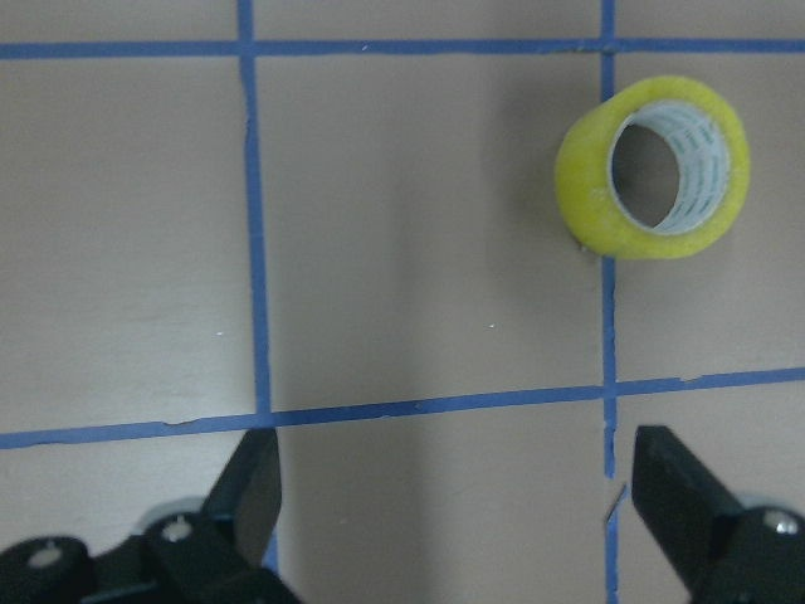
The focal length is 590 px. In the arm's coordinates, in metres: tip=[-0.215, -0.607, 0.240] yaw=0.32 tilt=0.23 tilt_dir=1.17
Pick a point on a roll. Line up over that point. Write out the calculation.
Roll: pixel (677, 107)
Going straight down, the gripper lands at: (384, 346)
Offset right in the picture ≈ 0.181 m
Offset up in the picture ≈ 0.149 m
Picture right, in the arm's axes = (cos(yaw), sin(yaw)) = (cos(0.32), sin(0.32)) = (0.949, 0.315)
Picture up, in the arm's axes = (-sin(yaw), cos(yaw)) = (-0.315, 0.949)
Move = offset right · picture right + offset up · picture up = 0.181 · (0.949, 0.315) + 0.149 · (-0.315, 0.949) = (0.125, 0.198) m
New position = tip + move = (-0.215, -0.607) + (0.125, 0.198) = (-0.090, -0.409) m
Distance to move = √(0.125² + 0.198²) = 0.234 m
Lined up before the move (within 0.02 m)? 0.234 ≥ 0.02, so no
